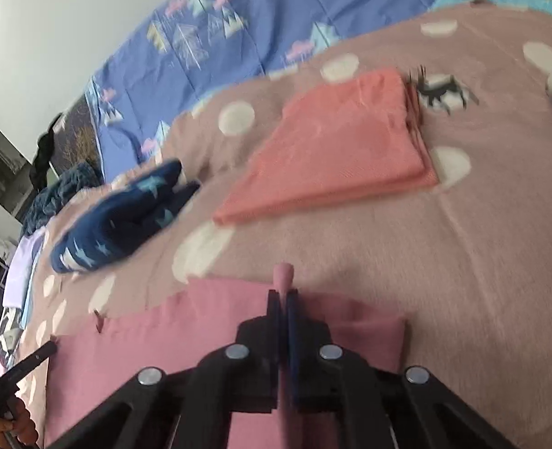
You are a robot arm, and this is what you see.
Find the real distance, not the image one, between pixel <357, 157> and pixel <342, 97>. No need to be exact. -> approx. 7 inches
Please tell me whether pixel <162, 178> or pixel <342, 97> is farther from the camera. -> pixel <162, 178>
need distance pixel <460, 119> to pixel <383, 368>
No need to be exact. -> approx. 10 inches
Order pixel <460, 119> and pixel <383, 368> by distance to the camera: which is closest? -> pixel <383, 368>
is pixel <62, 362> more distant from the lens than pixel <357, 157>
Reply YES or NO. -> YES
how far apart pixel <62, 362> and pixel <162, 178>
No need to be exact. -> approx. 13 inches
